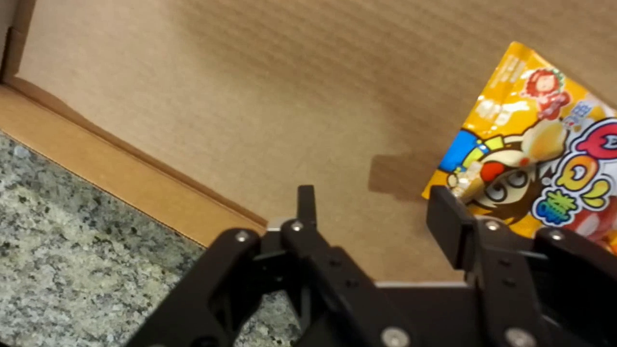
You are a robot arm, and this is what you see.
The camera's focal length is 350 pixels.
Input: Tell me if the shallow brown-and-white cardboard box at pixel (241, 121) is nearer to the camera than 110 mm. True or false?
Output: False.
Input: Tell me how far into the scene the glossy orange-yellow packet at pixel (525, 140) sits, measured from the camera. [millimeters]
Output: About 187 mm.
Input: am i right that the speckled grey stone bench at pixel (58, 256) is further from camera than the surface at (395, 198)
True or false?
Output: True.
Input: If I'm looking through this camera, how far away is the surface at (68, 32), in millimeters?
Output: It's roughly 221 mm from the lens.
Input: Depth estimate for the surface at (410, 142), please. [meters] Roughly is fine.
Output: Estimated at 0.20 m.
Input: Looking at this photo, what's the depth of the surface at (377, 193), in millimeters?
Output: Its depth is about 213 mm.
